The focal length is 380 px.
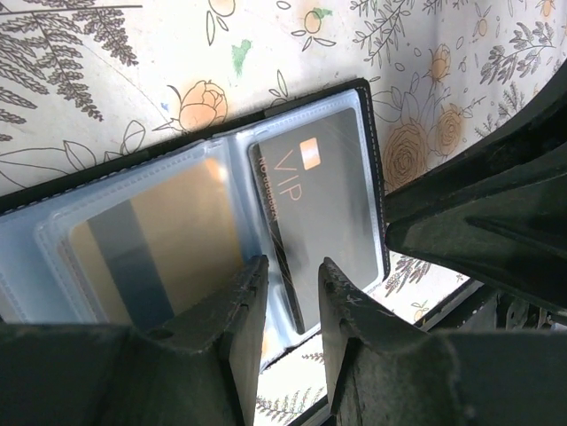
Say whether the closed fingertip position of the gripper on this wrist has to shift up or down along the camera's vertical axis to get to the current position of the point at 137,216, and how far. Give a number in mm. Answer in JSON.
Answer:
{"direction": "up", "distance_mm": 19}

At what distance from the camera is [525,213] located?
0.486ft

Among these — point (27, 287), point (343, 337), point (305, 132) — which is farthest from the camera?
point (305, 132)

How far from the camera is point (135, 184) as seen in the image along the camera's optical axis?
0.385ft

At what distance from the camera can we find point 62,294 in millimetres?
111

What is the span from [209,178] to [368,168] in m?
0.077

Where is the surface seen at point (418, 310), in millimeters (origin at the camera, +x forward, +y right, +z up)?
(241, 87, -62)

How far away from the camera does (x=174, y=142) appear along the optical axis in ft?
0.412

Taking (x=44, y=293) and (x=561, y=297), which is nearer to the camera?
(x=44, y=293)

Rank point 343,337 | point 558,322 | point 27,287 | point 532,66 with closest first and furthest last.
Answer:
point 343,337 < point 27,287 < point 532,66 < point 558,322

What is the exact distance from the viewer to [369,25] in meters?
0.166

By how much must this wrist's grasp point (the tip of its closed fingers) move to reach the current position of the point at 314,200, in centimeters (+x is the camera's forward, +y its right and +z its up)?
(0.8, 1.0, 2.6)

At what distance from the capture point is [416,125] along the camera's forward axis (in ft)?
0.655

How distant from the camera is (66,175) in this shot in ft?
0.357

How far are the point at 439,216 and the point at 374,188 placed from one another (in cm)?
3.4

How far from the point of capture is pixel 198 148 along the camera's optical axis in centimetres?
12.7

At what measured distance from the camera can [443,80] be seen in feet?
0.676

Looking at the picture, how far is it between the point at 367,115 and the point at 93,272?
125 millimetres

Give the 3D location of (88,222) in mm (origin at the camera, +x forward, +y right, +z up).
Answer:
(112, -56, -3)

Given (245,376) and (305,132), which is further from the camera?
(305,132)

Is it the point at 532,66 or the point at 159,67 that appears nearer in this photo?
the point at 159,67

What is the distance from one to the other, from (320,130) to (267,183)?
1.23 inches

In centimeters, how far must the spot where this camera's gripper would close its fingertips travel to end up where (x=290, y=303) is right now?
2.1

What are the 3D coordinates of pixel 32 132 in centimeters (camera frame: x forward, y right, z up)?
(10.2, -6.6, 2.1)

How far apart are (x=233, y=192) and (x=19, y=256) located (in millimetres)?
66

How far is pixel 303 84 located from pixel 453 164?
7.9 cm

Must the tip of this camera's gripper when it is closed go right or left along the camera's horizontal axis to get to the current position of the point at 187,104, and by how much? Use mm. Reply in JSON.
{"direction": "left", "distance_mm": 34}
